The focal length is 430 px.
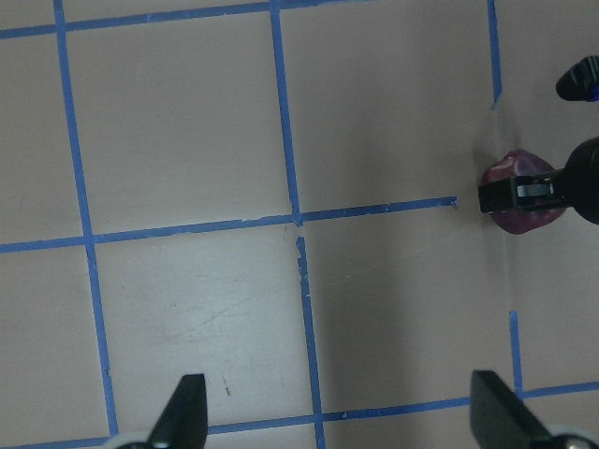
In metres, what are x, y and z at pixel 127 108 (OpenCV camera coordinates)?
(-0.195, -0.133, 0.487)

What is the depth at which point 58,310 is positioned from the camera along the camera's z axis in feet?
1.636

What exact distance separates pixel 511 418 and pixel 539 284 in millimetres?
449

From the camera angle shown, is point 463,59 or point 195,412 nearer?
point 195,412

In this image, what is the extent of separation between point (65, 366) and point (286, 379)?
0.843 ft

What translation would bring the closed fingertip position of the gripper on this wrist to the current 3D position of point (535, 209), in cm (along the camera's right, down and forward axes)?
(20.9, -7.4, 25.0)

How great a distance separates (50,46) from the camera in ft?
1.579

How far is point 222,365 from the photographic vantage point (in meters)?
0.506

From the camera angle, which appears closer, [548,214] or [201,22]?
[548,214]

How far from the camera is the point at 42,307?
1.635 feet

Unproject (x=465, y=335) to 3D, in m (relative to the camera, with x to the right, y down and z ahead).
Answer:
(0.192, 0.128, 0.508)

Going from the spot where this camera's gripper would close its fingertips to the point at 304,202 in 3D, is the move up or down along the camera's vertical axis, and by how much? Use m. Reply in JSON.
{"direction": "up", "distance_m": 0.085}

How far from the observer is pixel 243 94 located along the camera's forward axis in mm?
488

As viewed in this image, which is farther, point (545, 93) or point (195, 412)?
point (545, 93)

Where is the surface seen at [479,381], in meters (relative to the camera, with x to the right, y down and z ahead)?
(0.056, 0.049, 0.137)

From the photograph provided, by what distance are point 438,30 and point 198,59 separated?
10.65 inches

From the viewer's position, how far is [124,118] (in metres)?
0.487

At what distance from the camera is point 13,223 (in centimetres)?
49.2

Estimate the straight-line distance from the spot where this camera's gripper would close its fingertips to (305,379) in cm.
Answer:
36.9

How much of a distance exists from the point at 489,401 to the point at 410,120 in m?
0.408

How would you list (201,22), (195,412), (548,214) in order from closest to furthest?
(195,412)
(548,214)
(201,22)

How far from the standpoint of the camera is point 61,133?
1.598ft

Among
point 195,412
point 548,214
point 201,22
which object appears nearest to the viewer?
point 195,412

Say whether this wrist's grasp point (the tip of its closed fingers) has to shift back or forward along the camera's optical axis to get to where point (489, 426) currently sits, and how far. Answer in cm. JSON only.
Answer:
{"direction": "back", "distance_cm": 3.0}

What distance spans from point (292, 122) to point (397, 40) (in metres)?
0.149

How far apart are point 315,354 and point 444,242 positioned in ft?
0.647

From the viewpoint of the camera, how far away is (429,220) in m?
0.499
